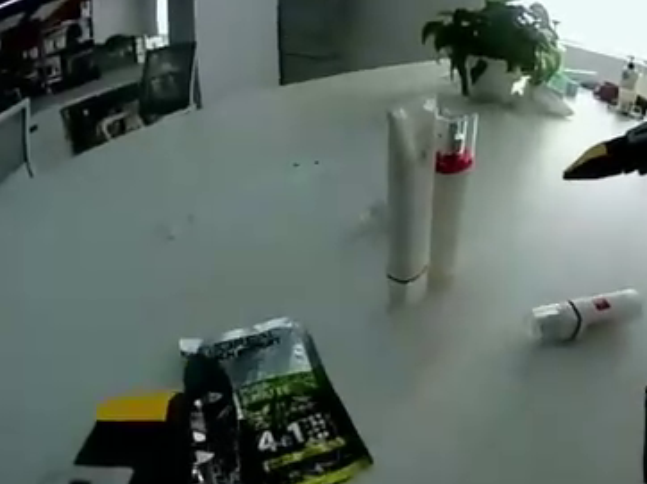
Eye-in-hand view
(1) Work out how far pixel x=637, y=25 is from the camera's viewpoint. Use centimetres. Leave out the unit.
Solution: 134.5
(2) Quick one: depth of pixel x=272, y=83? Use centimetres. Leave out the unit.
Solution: 289.0
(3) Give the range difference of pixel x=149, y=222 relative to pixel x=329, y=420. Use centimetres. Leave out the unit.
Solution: 25.6
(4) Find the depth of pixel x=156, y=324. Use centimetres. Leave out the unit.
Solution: 34.5
